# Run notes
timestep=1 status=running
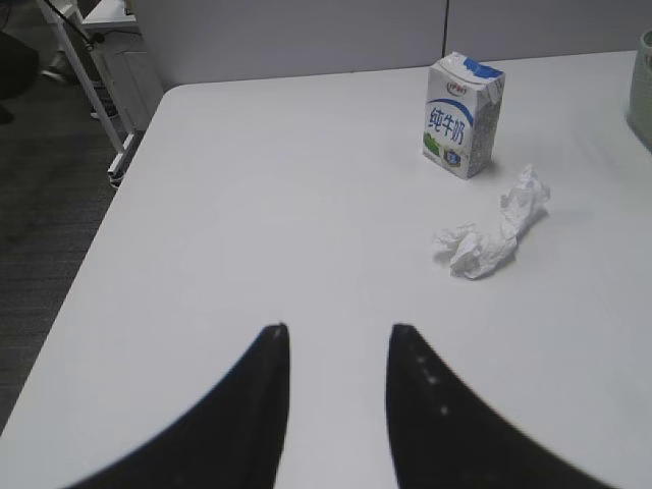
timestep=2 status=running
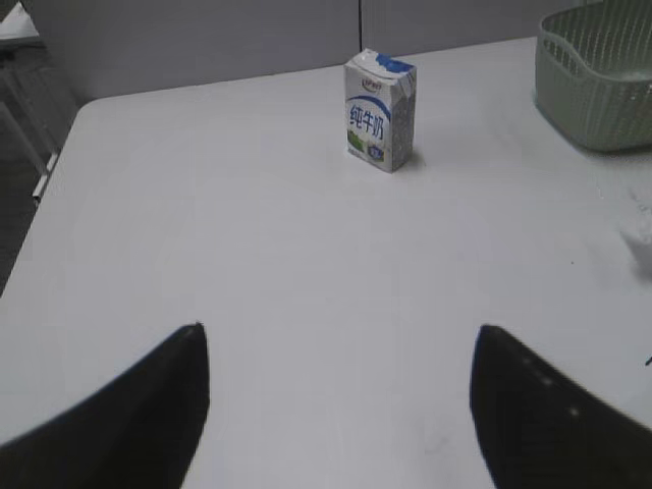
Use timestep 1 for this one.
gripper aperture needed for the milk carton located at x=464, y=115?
0.070 m.
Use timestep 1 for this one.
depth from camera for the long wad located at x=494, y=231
0.457 m.
